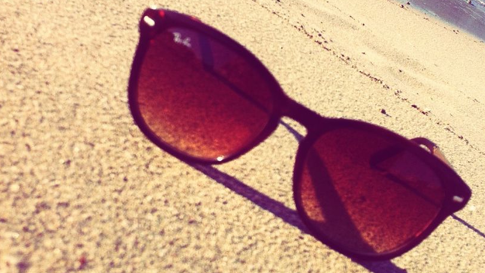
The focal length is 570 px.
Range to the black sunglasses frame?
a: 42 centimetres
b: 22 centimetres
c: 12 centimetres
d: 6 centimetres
b: 22 centimetres
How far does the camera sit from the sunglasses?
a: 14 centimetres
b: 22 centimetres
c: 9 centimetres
b: 22 centimetres
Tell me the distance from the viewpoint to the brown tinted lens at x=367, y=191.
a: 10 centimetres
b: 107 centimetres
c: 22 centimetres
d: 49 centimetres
c: 22 centimetres
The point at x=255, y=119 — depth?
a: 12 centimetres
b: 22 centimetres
b: 22 centimetres
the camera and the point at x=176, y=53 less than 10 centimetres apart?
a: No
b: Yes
a: No
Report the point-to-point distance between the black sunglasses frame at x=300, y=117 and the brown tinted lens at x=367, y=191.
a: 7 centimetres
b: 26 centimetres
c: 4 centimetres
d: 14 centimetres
c: 4 centimetres
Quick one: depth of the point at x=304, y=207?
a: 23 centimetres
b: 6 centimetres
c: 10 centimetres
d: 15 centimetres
a: 23 centimetres
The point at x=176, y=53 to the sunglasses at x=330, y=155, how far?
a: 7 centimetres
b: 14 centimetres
a: 7 centimetres
